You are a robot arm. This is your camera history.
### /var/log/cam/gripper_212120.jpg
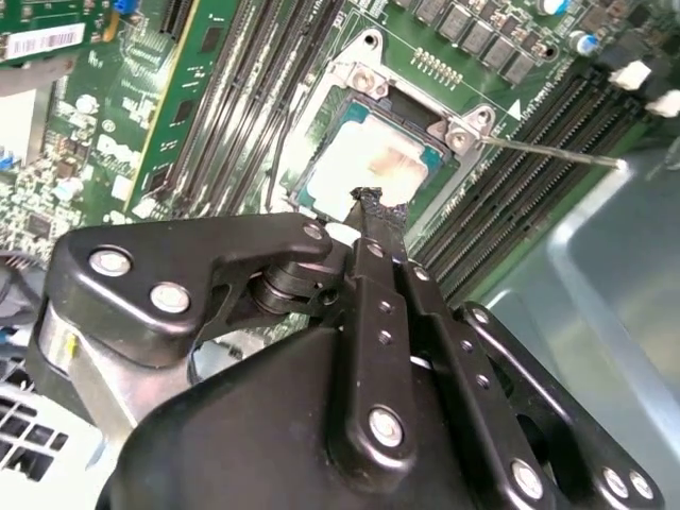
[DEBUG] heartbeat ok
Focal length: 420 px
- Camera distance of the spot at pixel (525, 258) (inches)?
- ~8.3 in
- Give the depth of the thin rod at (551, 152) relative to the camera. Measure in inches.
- ~5.3 in
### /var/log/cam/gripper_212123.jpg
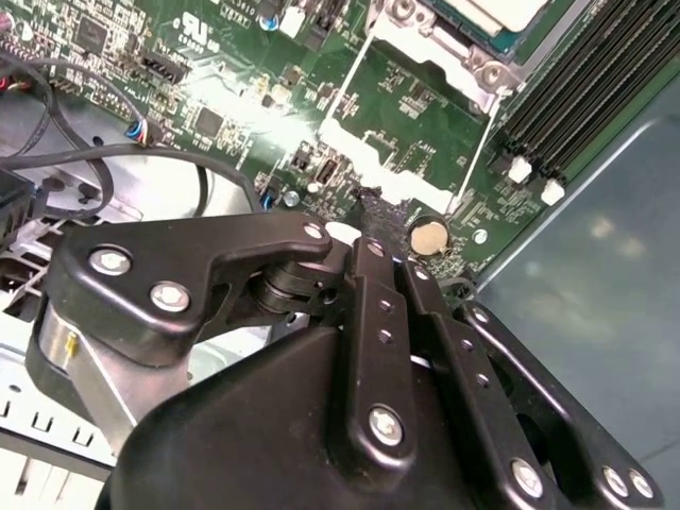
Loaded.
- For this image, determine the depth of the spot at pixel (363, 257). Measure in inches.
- ~4.6 in
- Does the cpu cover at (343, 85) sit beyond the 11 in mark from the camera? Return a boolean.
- false
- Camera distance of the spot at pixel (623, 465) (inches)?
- ~3.4 in
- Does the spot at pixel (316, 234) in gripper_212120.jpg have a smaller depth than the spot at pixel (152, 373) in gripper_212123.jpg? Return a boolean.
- false
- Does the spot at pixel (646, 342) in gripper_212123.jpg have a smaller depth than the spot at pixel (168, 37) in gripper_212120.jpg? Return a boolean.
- false
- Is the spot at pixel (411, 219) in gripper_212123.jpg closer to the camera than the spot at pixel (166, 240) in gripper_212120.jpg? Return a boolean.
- false
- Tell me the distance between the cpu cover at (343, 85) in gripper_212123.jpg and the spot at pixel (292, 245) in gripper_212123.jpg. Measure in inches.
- ~4.2 in
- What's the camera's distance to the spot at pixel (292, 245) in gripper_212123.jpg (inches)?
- ~4.2 in
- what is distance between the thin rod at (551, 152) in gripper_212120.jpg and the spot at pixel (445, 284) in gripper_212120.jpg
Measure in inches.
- ~4.0 in
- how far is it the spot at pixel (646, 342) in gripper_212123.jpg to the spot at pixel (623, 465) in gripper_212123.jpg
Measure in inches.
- ~8.0 in
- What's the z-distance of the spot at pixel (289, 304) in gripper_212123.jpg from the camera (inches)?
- ~4.3 in
